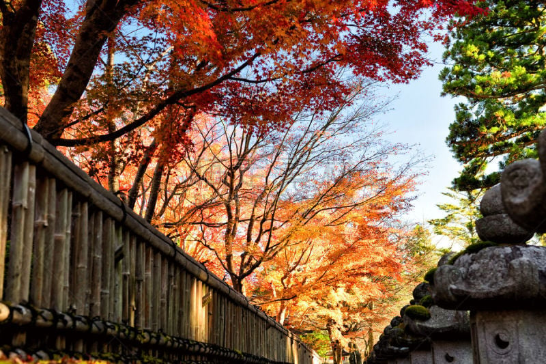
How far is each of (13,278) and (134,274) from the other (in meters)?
1.73

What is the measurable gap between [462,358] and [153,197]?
7064mm

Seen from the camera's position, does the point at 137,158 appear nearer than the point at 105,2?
No

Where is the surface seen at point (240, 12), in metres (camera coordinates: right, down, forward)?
(-0.51, -2.64, 7.75)

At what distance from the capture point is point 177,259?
521 cm

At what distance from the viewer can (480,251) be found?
4559mm

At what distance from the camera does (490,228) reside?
467cm

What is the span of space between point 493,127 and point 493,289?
48.4ft

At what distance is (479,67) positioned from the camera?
1831 centimetres

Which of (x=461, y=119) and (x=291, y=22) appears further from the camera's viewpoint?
(x=461, y=119)

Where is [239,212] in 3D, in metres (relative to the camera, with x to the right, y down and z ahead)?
(-1.02, 0.92, 15.23)

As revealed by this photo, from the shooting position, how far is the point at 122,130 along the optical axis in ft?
22.9

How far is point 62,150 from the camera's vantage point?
14.1m

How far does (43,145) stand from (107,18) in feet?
14.4

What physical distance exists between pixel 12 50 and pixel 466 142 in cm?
1597

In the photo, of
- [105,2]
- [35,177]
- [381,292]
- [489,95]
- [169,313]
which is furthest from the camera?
[381,292]

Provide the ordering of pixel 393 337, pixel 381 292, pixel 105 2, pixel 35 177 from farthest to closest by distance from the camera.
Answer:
pixel 381 292, pixel 393 337, pixel 105 2, pixel 35 177

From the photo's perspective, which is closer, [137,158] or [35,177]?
[35,177]

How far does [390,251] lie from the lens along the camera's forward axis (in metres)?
22.4

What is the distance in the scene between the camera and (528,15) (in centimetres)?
1769

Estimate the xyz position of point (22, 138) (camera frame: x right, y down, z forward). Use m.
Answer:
(-1.31, -0.22, 2.59)

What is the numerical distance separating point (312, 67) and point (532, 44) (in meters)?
12.8

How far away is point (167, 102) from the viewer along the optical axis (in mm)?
7453
